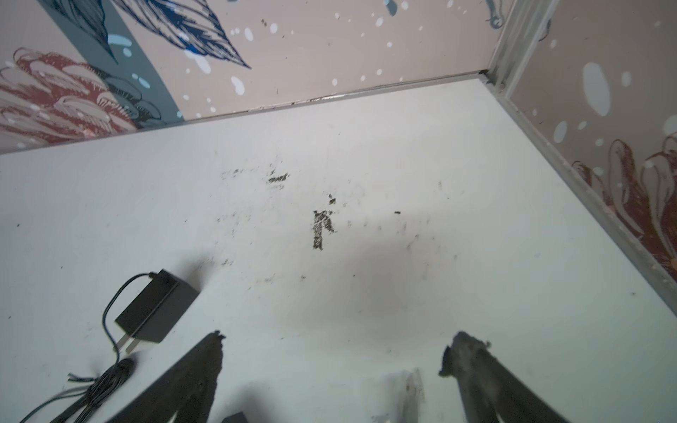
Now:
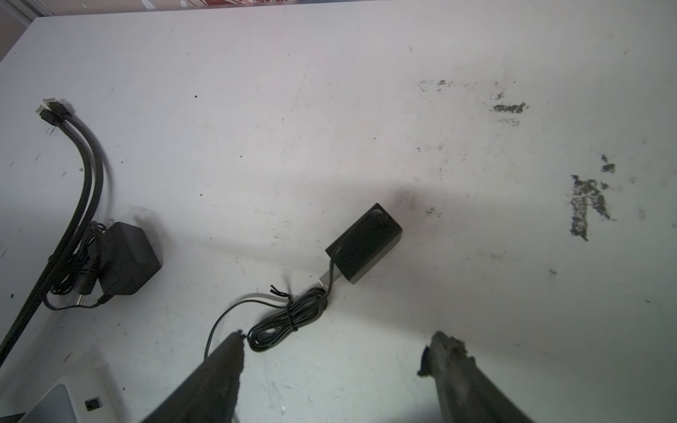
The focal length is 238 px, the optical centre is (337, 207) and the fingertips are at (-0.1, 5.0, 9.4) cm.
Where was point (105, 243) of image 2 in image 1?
out of view
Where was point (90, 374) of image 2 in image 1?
out of view
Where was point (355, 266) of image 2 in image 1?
[138, 323]
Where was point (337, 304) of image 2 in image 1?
[143, 367]
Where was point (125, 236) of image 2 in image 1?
out of view
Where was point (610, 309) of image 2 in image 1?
[335, 288]
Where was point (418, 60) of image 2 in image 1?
[221, 160]
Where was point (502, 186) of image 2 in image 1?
[273, 230]
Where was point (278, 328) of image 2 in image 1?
[77, 413]
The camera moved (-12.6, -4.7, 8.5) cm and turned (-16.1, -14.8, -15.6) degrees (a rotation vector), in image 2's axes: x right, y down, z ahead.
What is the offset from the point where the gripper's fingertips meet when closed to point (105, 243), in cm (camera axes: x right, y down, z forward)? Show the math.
Same point in image 1: out of view, so can't triangulate
Depth by eye ≈ 20.7 cm
Right of the camera ≈ -20.2 cm
Down from the camera ≈ 2.9 cm
Offset = (right, down, depth) - fingertips = (-20.2, 2.9, 20.7) - (-0.1, 5.0, 9.4) = (-20.1, -2.1, 11.3) cm
Between the fingers? no
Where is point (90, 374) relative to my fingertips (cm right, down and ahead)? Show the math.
Same point in image 1: out of view, so can't triangulate
Depth by eye ≈ 19.0 cm
Right of the camera ≈ -19.8 cm
Down from the camera ≈ 12.5 cm
Offset = (right, down, depth) - fingertips = (-19.8, 12.5, 19.0) - (-0.1, 5.0, 9.4) = (-19.7, 7.5, 9.6) cm
Between the fingers? no
